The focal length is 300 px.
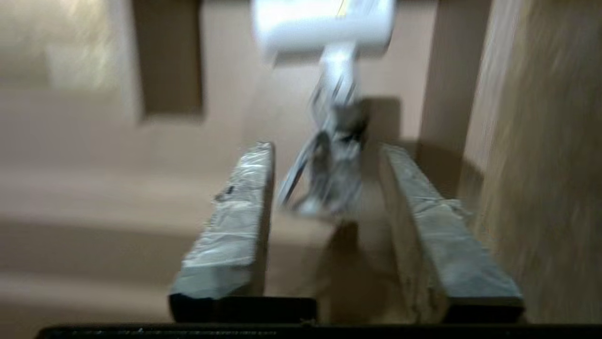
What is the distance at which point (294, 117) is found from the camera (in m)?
0.323

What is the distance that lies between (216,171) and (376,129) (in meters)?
0.181

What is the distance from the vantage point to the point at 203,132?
13.25 inches

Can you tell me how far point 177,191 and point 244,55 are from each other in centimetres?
16.9

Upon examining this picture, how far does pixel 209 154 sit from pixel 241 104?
67mm

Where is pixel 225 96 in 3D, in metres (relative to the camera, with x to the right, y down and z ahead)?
(-0.082, -0.080, 0.325)

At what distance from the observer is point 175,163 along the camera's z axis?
1.137 ft

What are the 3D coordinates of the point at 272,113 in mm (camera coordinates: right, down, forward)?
(-32, -62, 325)

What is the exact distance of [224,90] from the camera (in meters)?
0.324

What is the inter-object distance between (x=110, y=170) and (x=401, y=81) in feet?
1.099

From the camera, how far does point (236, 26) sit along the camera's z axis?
1.007 feet

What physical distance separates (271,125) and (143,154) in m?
0.152

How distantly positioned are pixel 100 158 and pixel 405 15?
359mm

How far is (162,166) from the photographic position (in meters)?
0.348

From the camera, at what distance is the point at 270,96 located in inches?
12.64

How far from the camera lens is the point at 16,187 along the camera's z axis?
36.8 cm

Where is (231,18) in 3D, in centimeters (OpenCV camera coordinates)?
(-7.2, -15.4, 30.6)

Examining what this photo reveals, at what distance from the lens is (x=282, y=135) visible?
32.9 centimetres
